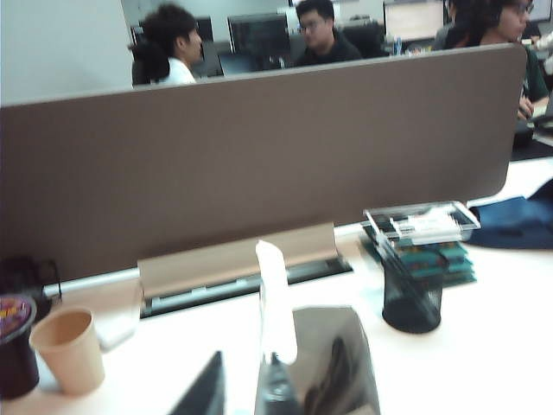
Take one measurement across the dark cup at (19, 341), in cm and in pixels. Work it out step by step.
Actual size ≈ 12.8 cm
Edges: (19, 295), (19, 395)
Size in the image = 395 − 295 = 100 px
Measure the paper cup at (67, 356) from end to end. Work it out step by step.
Actual size ≈ 10.8 cm
Edges: (57, 311), (76, 395)
Size in the image = √((76 − 57)² + (395 − 311)²) = 86 px
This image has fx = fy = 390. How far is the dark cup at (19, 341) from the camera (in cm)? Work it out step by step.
Depth = focal length × actual size / size in the image = 390 × 12.8 / 100 = 49.9 cm
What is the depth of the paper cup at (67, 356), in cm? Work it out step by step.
Depth = focal length × actual size / size in the image = 390 × 10.8 / 86 = 49.0 cm
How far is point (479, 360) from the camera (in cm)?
50.0
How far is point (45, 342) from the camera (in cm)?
48.8
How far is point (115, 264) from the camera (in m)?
0.72
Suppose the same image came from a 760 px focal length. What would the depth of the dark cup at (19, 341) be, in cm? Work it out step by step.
Depth = focal length × actual size / size in the image = 760 × 12.8 / 100 = 97.3 cm
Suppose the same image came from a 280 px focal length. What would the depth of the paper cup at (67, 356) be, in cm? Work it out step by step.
Depth = focal length × actual size / size in the image = 280 × 10.8 / 86 = 35.2 cm
